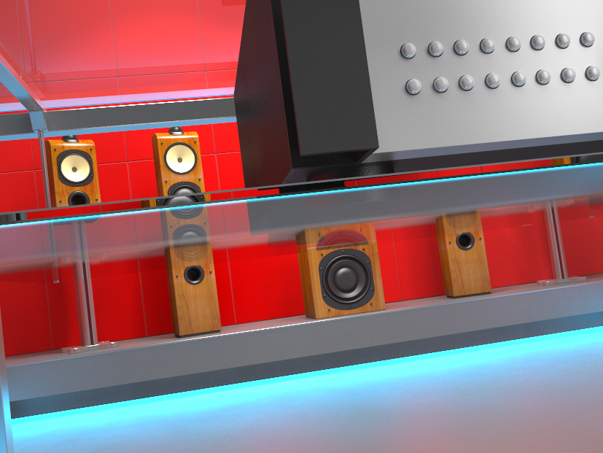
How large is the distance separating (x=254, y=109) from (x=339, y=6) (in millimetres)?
185

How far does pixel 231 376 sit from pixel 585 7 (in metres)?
2.93

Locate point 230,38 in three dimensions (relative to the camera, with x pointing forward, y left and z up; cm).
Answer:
(64, 7, 19)

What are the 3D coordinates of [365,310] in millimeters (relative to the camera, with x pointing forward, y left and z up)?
(3217, -321, -419)

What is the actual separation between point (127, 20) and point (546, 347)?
2.76 meters

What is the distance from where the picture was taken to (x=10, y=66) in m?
0.63

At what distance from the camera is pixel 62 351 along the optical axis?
3.20 metres

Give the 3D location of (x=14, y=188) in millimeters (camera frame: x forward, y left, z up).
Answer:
(3631, 1579, 208)

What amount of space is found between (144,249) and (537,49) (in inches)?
11.4

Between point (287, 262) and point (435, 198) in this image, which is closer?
point (435, 198)

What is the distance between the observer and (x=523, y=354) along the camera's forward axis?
9.22 feet

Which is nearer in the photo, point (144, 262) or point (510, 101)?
point (510, 101)

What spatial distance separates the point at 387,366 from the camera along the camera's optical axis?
300 centimetres

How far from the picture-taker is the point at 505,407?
1.86 meters

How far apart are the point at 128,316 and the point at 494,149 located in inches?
138

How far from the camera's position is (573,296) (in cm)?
319

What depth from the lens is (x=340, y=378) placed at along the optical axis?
2815 mm

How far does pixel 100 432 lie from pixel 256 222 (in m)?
2.20

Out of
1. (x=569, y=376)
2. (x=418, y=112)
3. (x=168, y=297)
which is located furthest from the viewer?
(x=168, y=297)

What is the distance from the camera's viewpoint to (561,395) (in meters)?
1.92

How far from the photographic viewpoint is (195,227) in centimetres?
36

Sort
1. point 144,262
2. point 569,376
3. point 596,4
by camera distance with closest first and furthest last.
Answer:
point 596,4, point 144,262, point 569,376

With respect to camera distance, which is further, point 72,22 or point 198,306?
point 198,306
